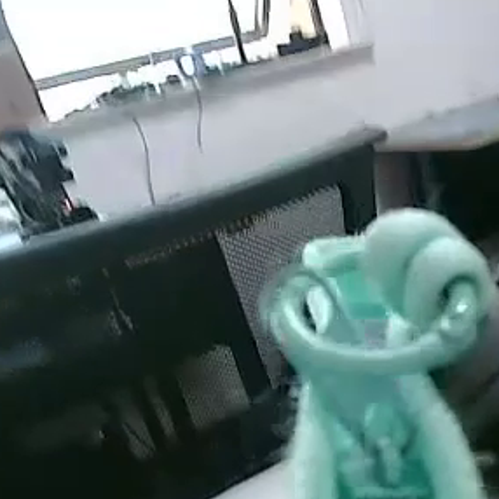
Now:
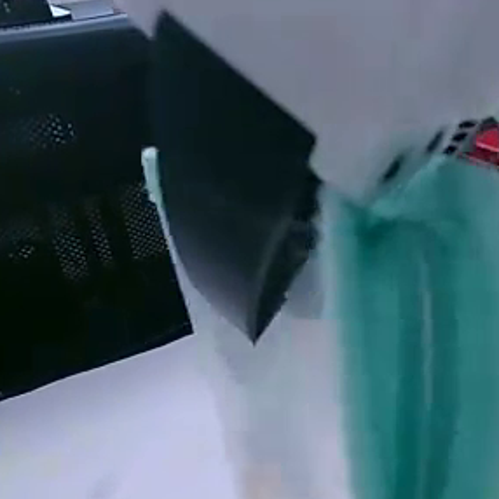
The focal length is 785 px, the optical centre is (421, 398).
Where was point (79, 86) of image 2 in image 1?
[130, 278]
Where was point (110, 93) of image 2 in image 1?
[159, 280]
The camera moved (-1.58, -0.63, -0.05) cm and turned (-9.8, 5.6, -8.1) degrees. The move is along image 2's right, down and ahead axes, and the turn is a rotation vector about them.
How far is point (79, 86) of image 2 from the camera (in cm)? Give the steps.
In image 1: (130, 278)
Lens distortion: small
With the camera's turn undone = (130, 278) rotated by (9.8, -5.6, 8.1) degrees = (55, 77)
Shift in x = 55 - 79 = -24 px
Pixels from centre = 55 - 421 = -366 px
Depth = (focal length × move right - pixels from centre × move ahead) / shift = (785 × (-1.58) - (-366) × (-0.05)) / (-24) = (-1240.3 - 18.3) / (-24) = -1258.6 / (-24) = 52.4 cm
